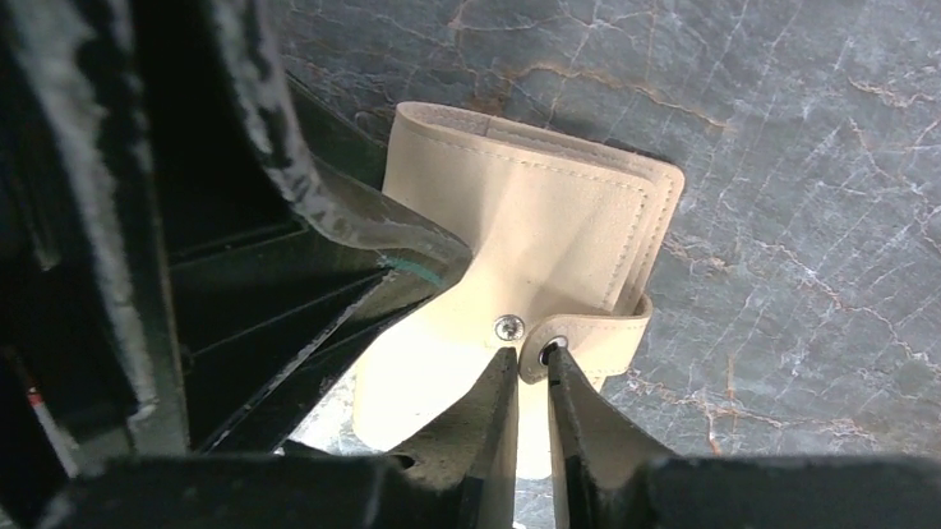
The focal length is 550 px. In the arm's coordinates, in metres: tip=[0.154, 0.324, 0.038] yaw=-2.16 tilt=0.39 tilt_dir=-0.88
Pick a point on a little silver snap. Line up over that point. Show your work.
Little silver snap: at (508, 326)
Spot straight below the gripper: (531, 351)
Gap right in the picture ≈ -0.006 m
Gap up in the picture ≈ 0.004 m
Picture right, in the arm's axes = (cos(yaw), sin(yaw)) = (cos(-2.16), sin(-2.16)) = (-0.556, -0.831)
Picture up, in the arm's axes = (-sin(yaw), cos(yaw)) = (0.831, -0.556)
Move = gap right × picture right + gap up × picture up = -0.006 × (-0.556, -0.831) + 0.004 × (0.831, -0.556) = (0.007, 0.003) m
New position = tip + move = (0.154, 0.324) + (0.007, 0.003) = (0.161, 0.327) m
Length of the move = √(0.007² + 0.003²) = 0.008 m
Already lined up (within 0.02 m)? 0.008 < 0.02, so yes
